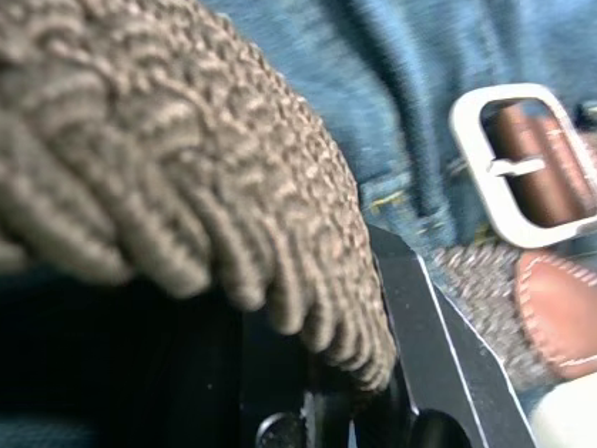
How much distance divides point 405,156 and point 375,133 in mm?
11

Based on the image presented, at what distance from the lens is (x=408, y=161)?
0.12 metres

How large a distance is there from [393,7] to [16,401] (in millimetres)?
109

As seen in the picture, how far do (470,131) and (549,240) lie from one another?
32 mm

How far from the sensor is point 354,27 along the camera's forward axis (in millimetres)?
122

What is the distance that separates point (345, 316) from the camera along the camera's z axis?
5.4 cm

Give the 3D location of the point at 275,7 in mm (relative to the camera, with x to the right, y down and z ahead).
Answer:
(-5, -44, 113)

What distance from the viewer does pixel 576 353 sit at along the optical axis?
0.13 metres

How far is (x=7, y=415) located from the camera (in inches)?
2.80

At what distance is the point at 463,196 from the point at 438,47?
0.126 feet

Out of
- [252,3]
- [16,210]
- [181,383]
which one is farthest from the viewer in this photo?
[252,3]

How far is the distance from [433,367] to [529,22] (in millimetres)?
156

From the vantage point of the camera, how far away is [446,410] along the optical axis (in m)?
0.06

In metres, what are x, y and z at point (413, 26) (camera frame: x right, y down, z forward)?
(0.028, -0.048, 0.135)

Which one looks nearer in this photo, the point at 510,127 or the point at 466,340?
the point at 466,340

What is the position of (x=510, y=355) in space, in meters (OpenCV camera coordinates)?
(0.045, 0.028, 0.118)

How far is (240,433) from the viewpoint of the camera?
0.184ft

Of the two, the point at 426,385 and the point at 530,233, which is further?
the point at 530,233

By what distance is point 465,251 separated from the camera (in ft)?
0.42

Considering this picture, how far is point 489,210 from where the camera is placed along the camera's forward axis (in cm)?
12.7

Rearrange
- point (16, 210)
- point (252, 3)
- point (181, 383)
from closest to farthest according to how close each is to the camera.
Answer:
point (16, 210), point (181, 383), point (252, 3)

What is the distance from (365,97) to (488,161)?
3.5 cm

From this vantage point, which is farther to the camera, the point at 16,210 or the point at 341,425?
the point at 341,425
